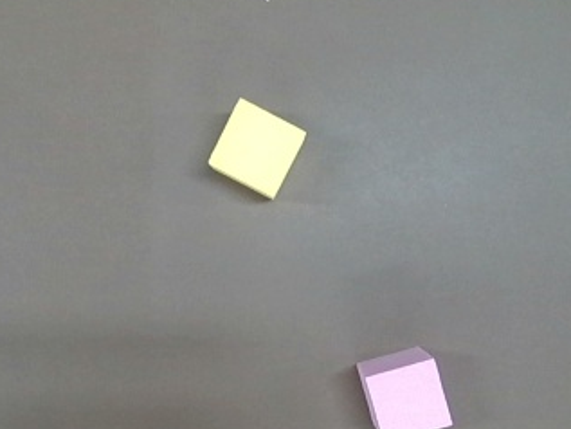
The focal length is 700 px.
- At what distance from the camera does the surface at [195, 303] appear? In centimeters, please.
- 63.9 cm
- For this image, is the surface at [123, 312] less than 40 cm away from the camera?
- No
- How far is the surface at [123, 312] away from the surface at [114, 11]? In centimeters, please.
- 27.3 cm
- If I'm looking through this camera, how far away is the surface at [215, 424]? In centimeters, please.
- 63.6 cm
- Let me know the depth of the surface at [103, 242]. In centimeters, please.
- 63.9 cm
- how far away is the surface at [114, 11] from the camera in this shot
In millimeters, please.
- 643 mm
